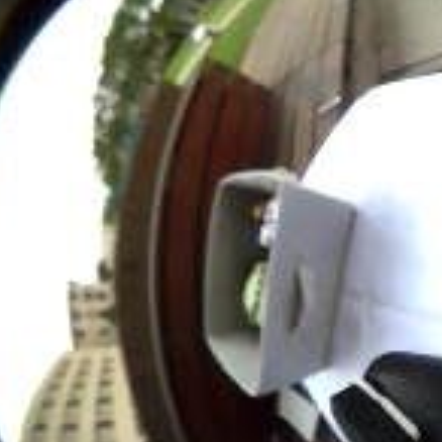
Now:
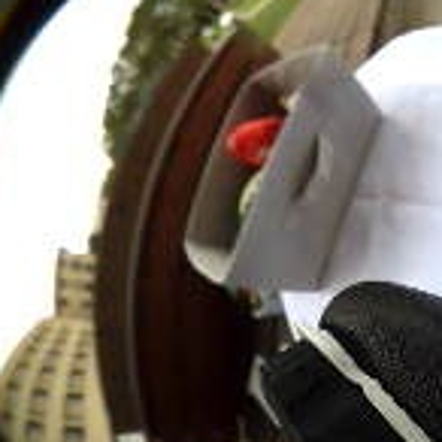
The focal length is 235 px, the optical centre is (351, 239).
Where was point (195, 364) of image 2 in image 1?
[227, 397]
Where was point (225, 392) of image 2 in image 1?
[257, 417]
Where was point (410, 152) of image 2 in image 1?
[387, 254]
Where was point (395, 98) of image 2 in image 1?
[367, 187]
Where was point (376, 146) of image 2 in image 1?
[355, 241]
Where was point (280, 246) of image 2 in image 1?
[287, 358]
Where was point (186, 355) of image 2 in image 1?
[218, 391]
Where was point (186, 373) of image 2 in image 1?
[220, 406]
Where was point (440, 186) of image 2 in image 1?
[415, 294]
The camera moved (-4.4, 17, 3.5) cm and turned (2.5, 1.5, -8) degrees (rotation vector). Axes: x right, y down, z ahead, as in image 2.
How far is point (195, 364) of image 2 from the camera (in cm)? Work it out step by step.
Match in image 1: (227, 397)
Lens distortion: too large to triangulate
Estimated depth ≈ 86.3 cm
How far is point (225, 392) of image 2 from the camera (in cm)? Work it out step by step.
Match in image 1: (257, 417)
Lens distortion: too large to triangulate
Estimated depth ≈ 93.7 cm
